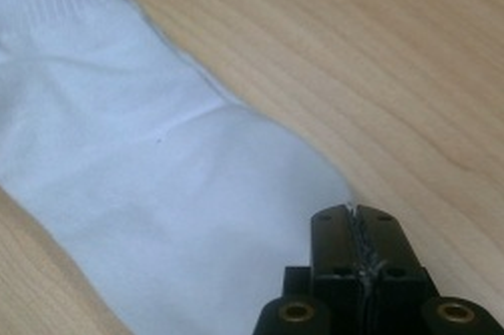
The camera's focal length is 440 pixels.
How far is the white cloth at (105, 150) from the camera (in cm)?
17.4
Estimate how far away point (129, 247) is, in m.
0.160
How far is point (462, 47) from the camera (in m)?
0.189
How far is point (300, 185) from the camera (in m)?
0.167
